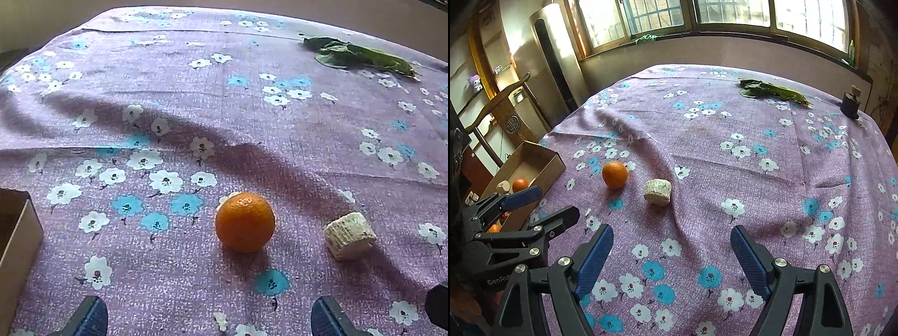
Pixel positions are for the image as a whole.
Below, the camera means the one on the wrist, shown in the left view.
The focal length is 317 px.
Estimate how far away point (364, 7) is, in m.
0.92
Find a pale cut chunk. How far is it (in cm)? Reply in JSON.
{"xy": [348, 235], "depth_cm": 17.6}
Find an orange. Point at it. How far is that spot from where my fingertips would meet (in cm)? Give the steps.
Where the fingertips would meet: pixel (210, 296), depth ≈ 13.1 cm
Orange: pixel (245, 222), depth ≈ 17.7 cm
Forward = object depth - fingertip depth = 17.7 - 13.1 = 4.6 cm
Right of the fingertips ≈ 2.0 cm
Down from the fingertips ≈ -3.0 cm
Distance = √(forward² + right² + down²) = √(4.6² + 2.0² + (-3.0)²) = 5.8 cm
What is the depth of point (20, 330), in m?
0.15
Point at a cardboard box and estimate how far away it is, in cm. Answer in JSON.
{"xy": [21, 227], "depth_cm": 16.3}
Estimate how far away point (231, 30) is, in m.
0.47
